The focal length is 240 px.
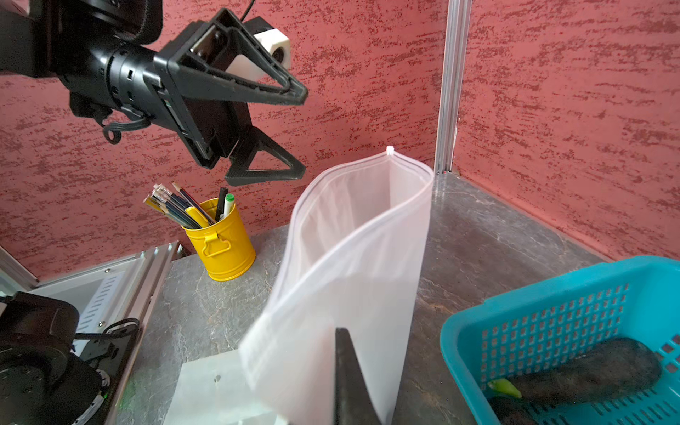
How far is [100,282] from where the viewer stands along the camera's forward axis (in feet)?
1.592

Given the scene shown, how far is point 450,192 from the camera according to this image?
0.572 metres

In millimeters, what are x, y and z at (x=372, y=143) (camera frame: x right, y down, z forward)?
(95, -154, 609)

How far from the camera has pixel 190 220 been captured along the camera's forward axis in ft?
1.278

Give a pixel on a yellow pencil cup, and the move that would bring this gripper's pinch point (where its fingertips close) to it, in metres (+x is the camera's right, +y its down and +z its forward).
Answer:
(221, 247), offset (-0.195, 0.011, 0.311)

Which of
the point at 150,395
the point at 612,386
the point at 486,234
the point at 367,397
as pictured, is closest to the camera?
the point at 367,397

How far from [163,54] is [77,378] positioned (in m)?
0.361

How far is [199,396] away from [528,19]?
2.393ft

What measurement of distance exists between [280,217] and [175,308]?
28.6 cm

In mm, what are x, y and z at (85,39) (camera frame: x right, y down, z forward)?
(-194, -122, 184)

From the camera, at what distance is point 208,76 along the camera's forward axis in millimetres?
144

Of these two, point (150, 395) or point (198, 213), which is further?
point (198, 213)

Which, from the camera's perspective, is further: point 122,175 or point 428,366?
point 122,175

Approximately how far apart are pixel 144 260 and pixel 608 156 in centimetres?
86.6

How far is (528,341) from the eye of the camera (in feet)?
0.782

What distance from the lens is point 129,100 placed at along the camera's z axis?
18.5 centimetres

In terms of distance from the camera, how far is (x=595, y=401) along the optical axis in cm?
22.3

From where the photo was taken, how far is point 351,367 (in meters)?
0.074
